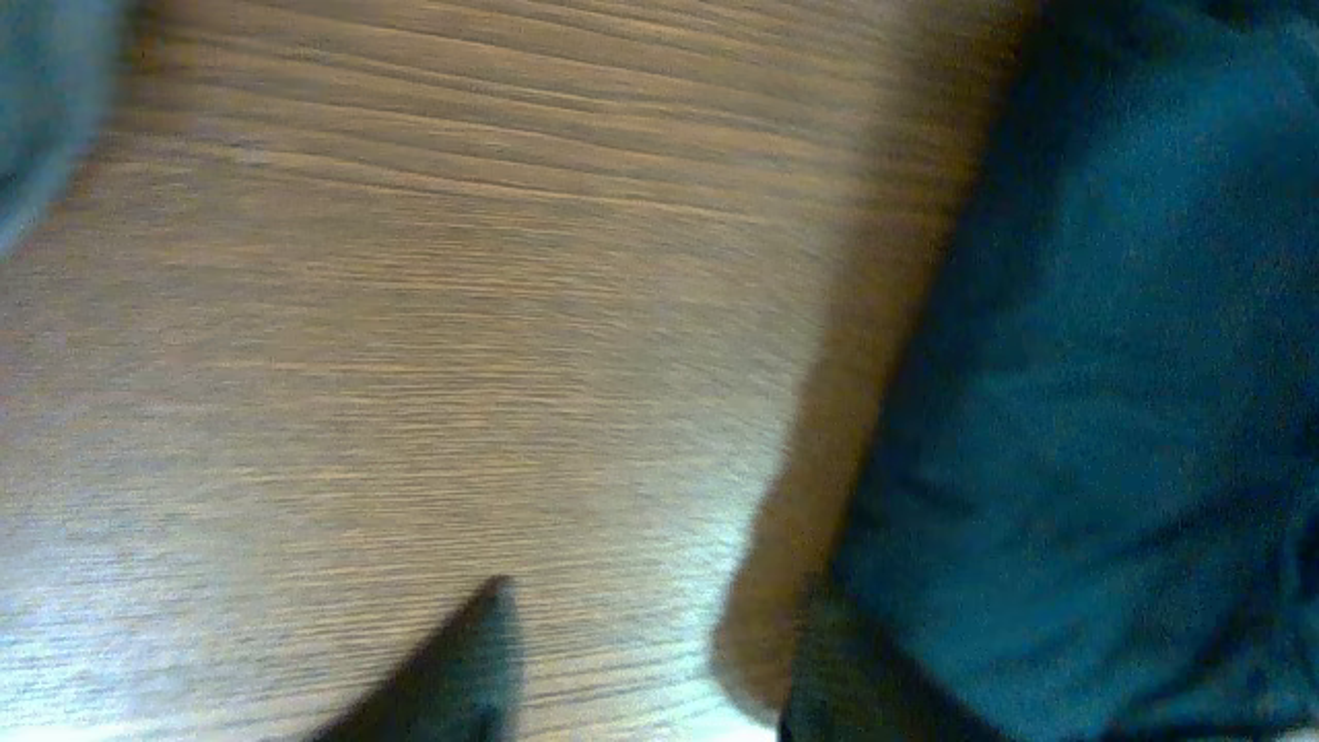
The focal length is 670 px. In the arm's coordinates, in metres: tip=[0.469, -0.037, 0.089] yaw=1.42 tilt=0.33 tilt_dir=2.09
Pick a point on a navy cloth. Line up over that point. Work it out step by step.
Navy cloth: pixel (1078, 557)
Going straight down, the gripper lands at: (567, 406)
Offset right in the picture ≈ 0.158 m
Offset up in the picture ≈ -0.052 m
Picture right, in the arm's axes = (cos(yaw), sin(yaw)) = (cos(1.42), sin(1.42)) = (0.150, 0.989)
Picture up, in the arm's axes = (-sin(yaw), cos(yaw)) = (-0.989, 0.150)
Move = offset right × picture right + offset up × picture up = 0.158 × (0.150, 0.989) + (-0.052) × (-0.989, 0.150) = (0.075, 0.148) m
New position = tip + move = (0.469, -0.037) + (0.075, 0.148) = (0.544, 0.111) m
Length of the move = √(0.075² + 0.148²) = 0.166 m
Lined up already (within 0.02 m)? 0.166 ≥ 0.02, so no
